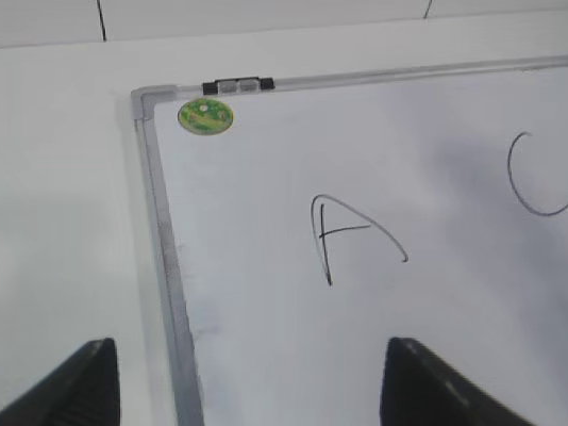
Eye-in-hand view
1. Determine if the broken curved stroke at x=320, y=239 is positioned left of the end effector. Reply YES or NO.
NO
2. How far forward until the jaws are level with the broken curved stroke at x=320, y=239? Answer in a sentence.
Ignoring sideways offset, the broken curved stroke at x=320, y=239 is ahead of the fingertips along the gripper's axis by 31.5 centimetres.
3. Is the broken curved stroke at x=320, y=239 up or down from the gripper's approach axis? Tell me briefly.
The gripper should go down.
